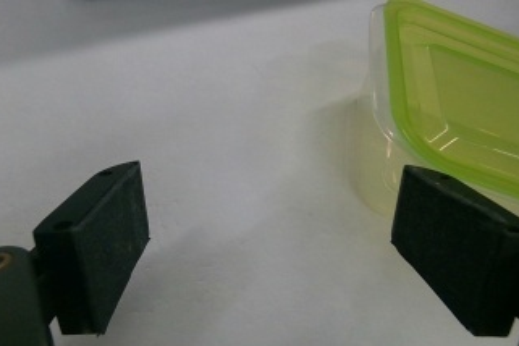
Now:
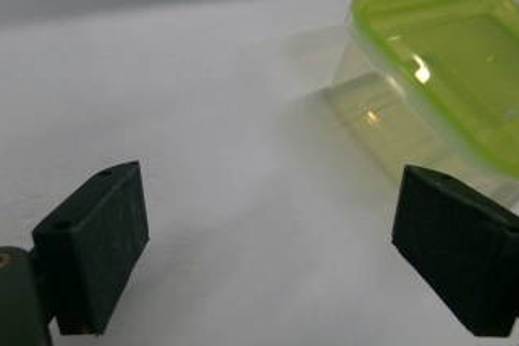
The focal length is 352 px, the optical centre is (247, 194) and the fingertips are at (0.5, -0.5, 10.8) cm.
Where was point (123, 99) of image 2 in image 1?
[138, 122]
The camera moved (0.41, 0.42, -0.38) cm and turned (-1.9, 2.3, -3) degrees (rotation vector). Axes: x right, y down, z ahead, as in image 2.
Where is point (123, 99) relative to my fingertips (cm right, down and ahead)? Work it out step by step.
Match in image 1: (138, 122)
Lens distortion: small
With the camera's turn undone = (138, 122) rotated by (1.9, -2.3, 3) degrees = (126, 103)
Disparity in y = 103 − 99 = 4 px, too small to triangulate
Depth ≈ 15.5 cm
Right of the camera = (x − centre x) × depth / focal length = (123 − 247) × 15.5 / 352 = -5.5 cm
Down from the camera = (y − centre y) × depth / focal length = (99 − 194) × 15.5 / 352 = -4.2 cm
Offset = (right, down, depth) − fingertips = (-5.5, -4.2, 15.5) − (0.5, -0.5, 10.8) = (-6.0, -3.7, 4.7) cm
Between the fingers? no
